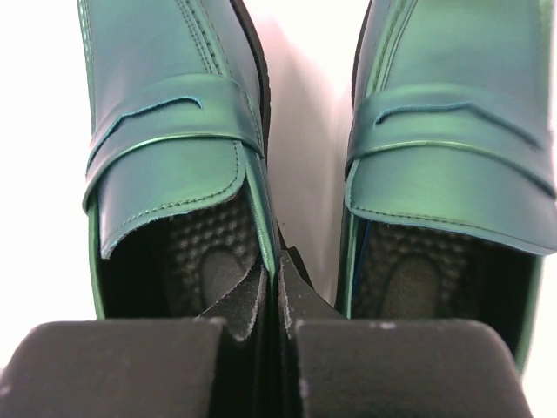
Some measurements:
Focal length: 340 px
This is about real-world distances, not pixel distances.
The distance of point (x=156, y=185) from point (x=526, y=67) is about 15.8 cm.
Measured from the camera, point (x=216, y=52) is 13.2 cm away.
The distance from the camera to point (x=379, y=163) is 13.6 cm.
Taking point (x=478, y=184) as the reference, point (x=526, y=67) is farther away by 2.0 cm.
